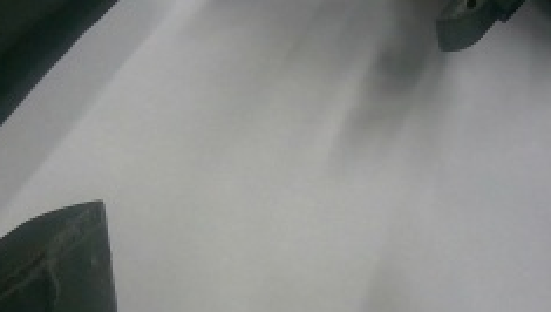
Guess how far point column 493, row 151 is from the lens.
[A] 21 cm
[B] 30 cm
Answer: A
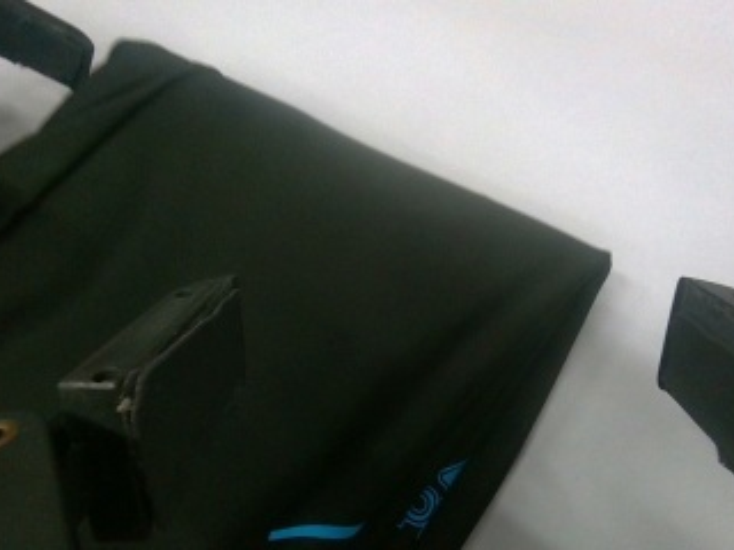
Guess how far the blue logo at column 432, row 500 is from the lens.
[A] 2 cm
[B] 4 cm
[C] 7 cm
[D] 12 cm
Answer: D
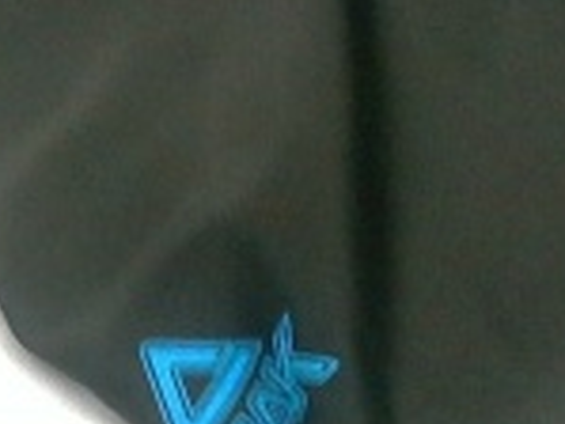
Guess how far the blue triangle logo at column 221, row 395 is from the lens.
[A] 13 cm
[B] 20 cm
Answer: A
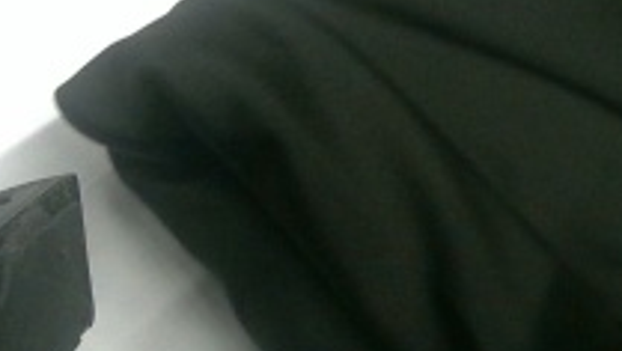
Guess how far point column 316, row 52 is from the lens.
[A] 28 cm
[B] 13 cm
Answer: B
